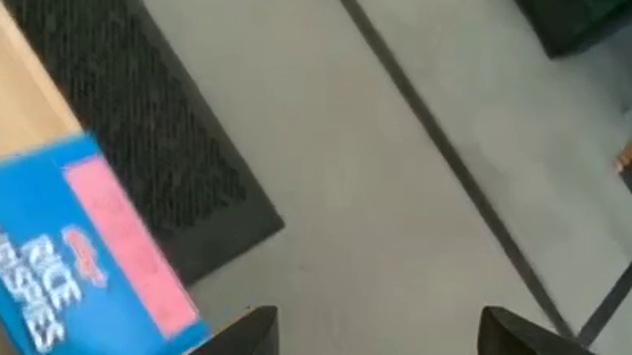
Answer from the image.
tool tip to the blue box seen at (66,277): 0.08 m
